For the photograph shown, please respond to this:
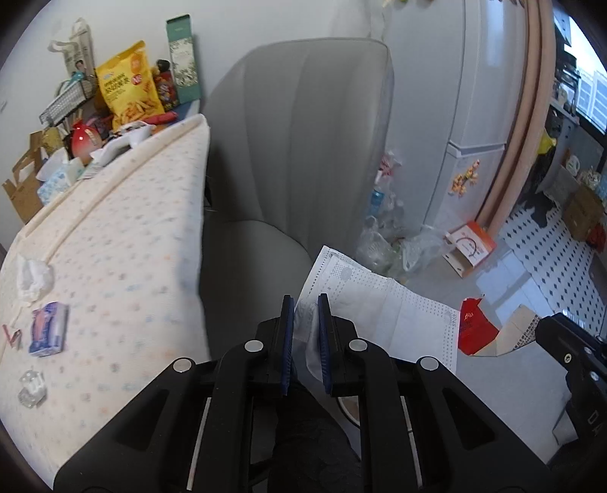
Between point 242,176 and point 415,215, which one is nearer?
point 242,176

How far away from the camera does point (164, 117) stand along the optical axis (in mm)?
479

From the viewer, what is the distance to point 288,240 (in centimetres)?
58.1

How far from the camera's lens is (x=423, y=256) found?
81.4 centimetres

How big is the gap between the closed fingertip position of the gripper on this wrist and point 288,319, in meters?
0.031

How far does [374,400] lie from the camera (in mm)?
52

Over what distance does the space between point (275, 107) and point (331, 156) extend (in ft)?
0.660

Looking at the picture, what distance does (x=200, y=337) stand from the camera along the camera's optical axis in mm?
156

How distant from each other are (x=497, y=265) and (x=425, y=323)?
1.304 meters

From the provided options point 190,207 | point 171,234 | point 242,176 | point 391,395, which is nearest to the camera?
point 391,395

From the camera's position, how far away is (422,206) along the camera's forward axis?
0.884 m

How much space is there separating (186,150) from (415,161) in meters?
0.839

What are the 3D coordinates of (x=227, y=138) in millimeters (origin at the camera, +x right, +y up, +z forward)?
(-184, 254, 507)

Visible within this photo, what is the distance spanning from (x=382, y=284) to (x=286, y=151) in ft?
1.335

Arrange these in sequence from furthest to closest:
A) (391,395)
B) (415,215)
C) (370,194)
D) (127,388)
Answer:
(415,215)
(370,194)
(127,388)
(391,395)

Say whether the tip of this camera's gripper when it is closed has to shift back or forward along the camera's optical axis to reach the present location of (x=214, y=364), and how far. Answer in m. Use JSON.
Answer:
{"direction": "back", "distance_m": 0.058}

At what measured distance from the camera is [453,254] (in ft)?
3.184

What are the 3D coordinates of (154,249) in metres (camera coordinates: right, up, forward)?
(-0.140, -0.006, 0.188)

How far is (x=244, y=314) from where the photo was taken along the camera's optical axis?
1.505 ft

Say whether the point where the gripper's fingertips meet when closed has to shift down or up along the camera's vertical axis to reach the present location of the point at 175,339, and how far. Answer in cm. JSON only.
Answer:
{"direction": "down", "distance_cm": 3.3}

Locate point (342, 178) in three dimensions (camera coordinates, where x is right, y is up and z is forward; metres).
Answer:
(0.054, 0.091, 0.317)

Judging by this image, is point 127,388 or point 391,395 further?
point 127,388

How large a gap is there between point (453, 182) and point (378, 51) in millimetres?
641

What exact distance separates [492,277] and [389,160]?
0.813 m

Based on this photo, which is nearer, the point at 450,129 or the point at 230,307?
the point at 230,307

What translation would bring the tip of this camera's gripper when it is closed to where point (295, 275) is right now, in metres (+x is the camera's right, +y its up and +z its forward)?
(-0.017, -0.037, 0.381)

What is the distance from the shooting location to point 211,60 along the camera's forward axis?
62.2cm
